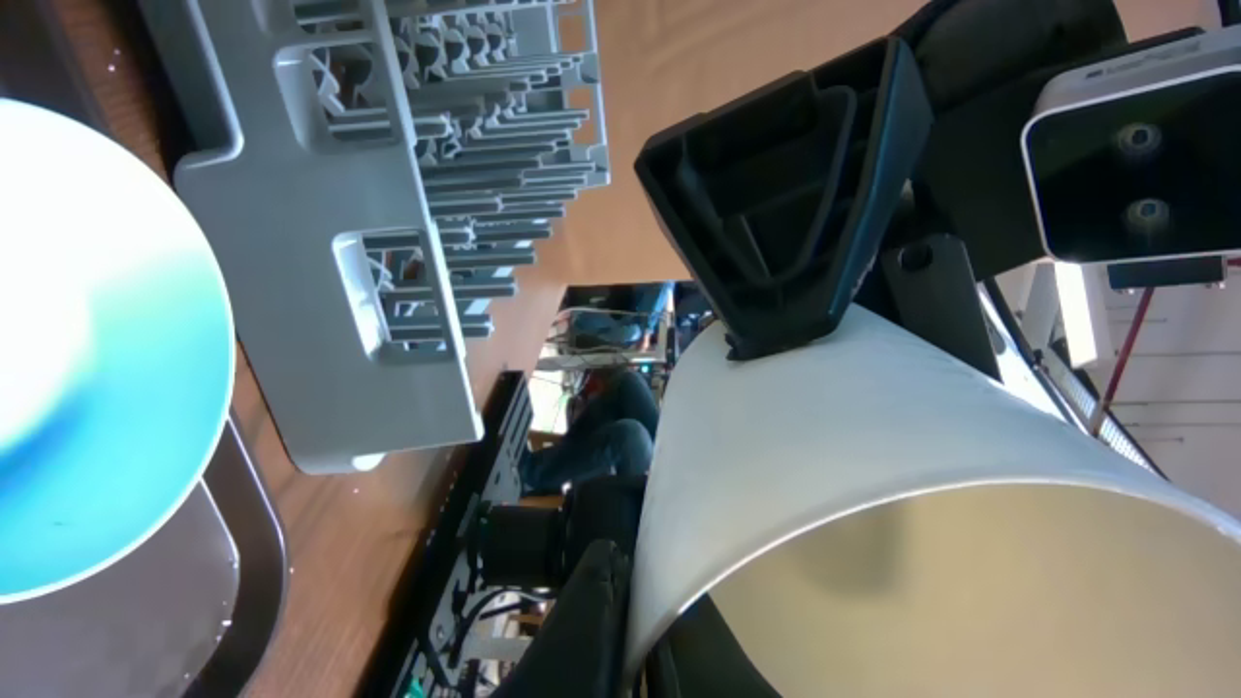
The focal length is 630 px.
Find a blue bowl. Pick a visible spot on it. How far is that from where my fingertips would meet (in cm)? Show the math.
Where the fingertips would meet: at (619, 573), depth ≈ 9.5 cm
Blue bowl: at (119, 359), depth ≈ 20.2 cm
Forward = object depth − fingertip depth = 20.2 − 9.5 = 10.7 cm
Right of the fingertips ≈ -16.4 cm
Down from the fingertips ≈ -3.1 cm
Straight-line distance = √(forward² + right² + down²) = √(10.7² + (-16.4)² + (-3.1)²) = 19.8 cm
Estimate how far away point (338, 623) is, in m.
0.354
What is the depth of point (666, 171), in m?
0.143
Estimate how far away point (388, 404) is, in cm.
29.8
